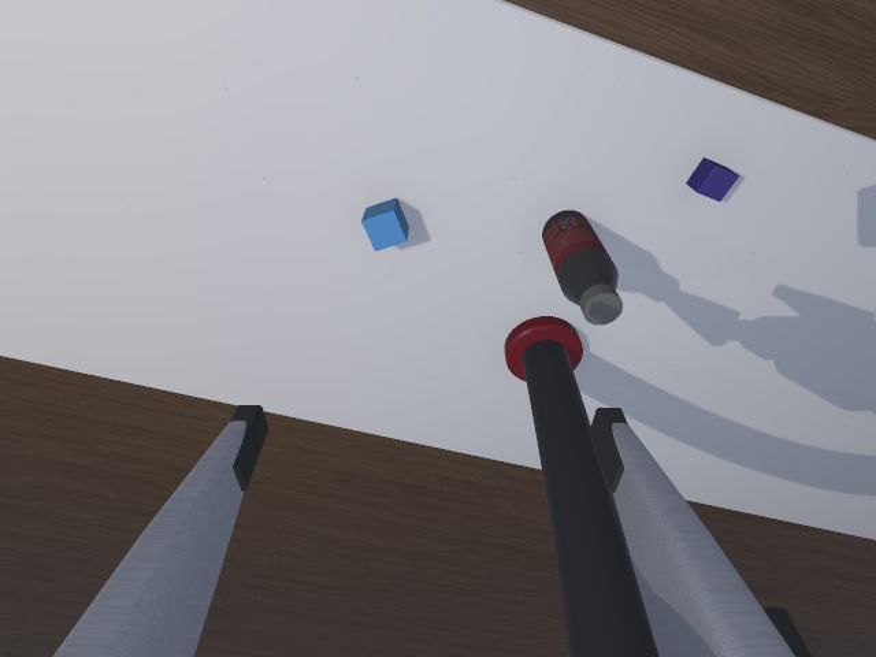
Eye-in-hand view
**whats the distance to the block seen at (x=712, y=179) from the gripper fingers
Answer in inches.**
15.9

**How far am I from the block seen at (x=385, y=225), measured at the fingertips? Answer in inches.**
12.9

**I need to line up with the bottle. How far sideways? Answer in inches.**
4.8 right

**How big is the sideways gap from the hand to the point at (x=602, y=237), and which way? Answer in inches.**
6.8 right

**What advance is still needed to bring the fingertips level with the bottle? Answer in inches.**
9.4

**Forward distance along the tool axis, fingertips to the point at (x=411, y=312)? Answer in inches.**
13.7

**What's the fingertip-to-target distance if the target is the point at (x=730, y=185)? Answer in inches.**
16.3

